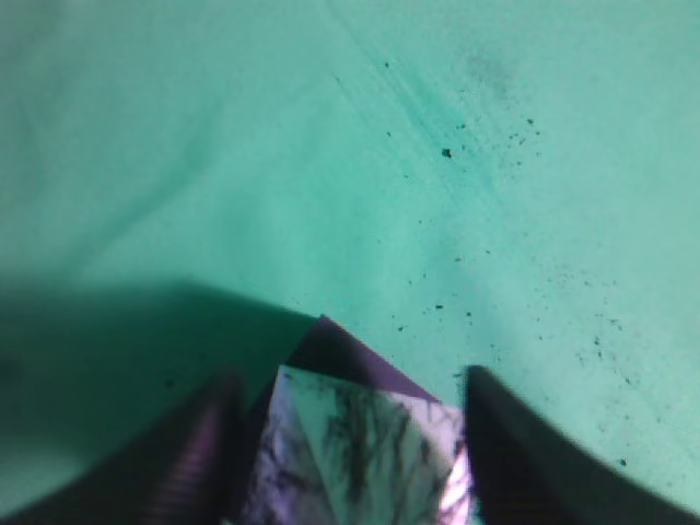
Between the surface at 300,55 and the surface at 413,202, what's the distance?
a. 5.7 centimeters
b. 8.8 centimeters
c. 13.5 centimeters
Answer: b
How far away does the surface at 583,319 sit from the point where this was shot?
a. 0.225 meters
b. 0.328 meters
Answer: a
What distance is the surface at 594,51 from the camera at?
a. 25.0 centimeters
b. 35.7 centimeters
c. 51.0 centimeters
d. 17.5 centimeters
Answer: a
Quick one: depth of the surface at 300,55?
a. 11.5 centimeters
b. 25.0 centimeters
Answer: b
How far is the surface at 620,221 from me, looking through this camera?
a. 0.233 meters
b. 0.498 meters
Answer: a
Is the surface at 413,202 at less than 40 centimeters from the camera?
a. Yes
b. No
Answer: a
